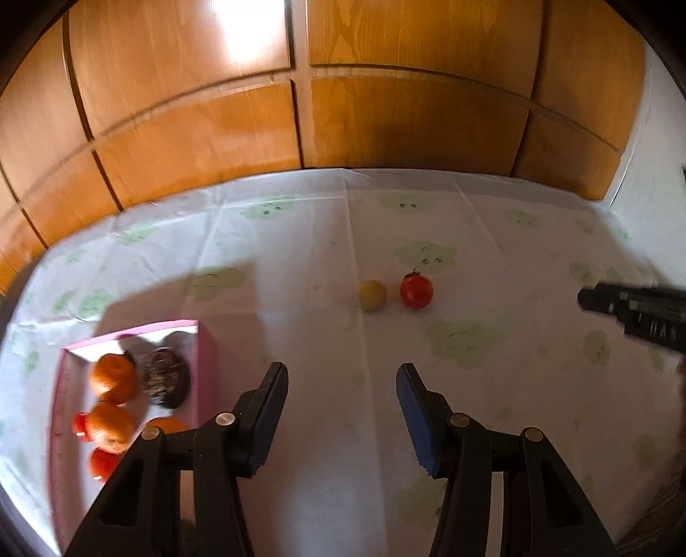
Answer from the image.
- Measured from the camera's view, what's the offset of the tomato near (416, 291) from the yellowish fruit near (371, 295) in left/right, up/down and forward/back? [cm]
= 3.5 to the right / 0.3 up / 0.1 back
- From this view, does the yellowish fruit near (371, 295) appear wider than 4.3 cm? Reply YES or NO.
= NO.
